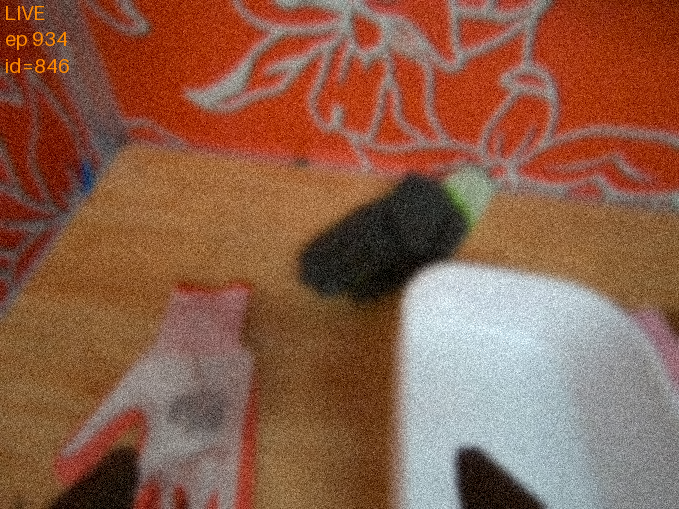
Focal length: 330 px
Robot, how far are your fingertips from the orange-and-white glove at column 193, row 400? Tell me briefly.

The separation between the fingertips and the orange-and-white glove at column 193, row 400 measures 6 inches.

